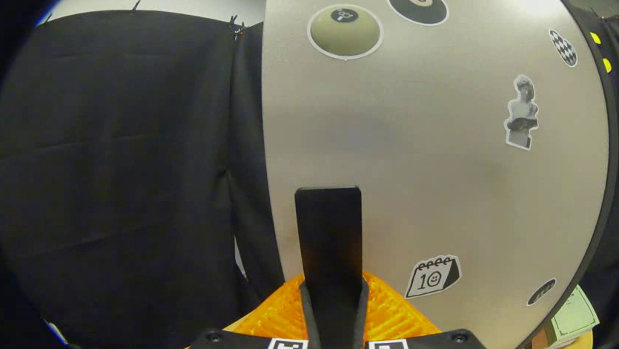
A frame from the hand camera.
The z-distance from the camera to the point at column 488, row 202 is 12.9 cm.
From where the picture was taken, the point at column 455, row 91 is about 12.3 cm away.
The image puts the point at column 543, row 162 at a depth of 12.0 cm.
The distance separating the point at column 488, row 202 and the point at column 290, row 12 is roughly 20.5 cm.
From the look of it, the point at column 290, row 12 is 13.0 cm from the camera.
Measured from the camera, the point at column 503, row 30 is 10.6 cm away.
